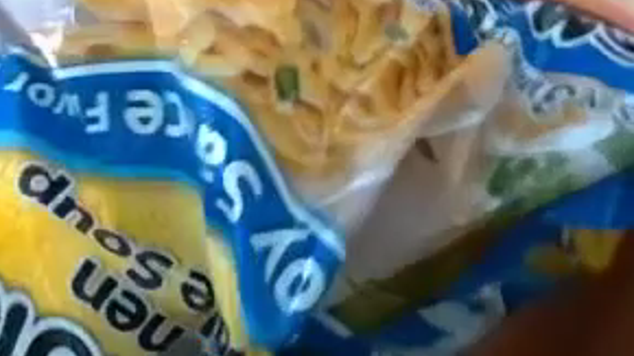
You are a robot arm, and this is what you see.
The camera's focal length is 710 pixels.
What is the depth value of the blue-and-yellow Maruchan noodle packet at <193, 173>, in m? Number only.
0.102

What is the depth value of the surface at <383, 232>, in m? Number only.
0.112

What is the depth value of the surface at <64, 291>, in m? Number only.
0.100

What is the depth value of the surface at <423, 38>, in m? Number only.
0.111

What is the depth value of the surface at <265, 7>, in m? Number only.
0.105

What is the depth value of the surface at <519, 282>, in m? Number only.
0.131

